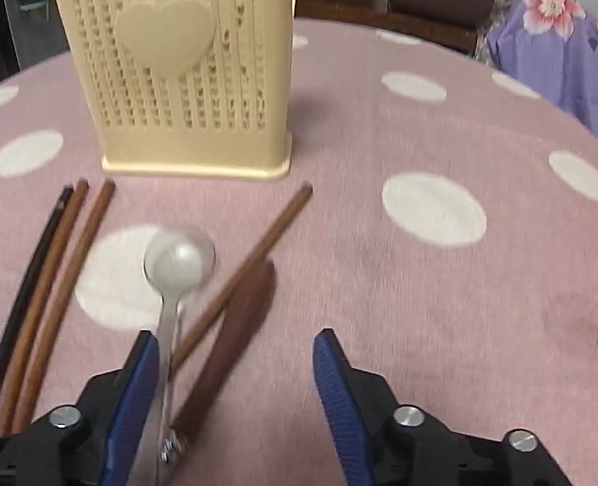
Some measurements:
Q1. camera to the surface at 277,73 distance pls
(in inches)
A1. 8 inches

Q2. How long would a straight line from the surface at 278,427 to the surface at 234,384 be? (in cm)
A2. 3 centimeters

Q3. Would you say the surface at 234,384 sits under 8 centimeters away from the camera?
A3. no

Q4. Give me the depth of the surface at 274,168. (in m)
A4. 0.26 meters

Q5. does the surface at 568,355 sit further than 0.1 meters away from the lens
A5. yes

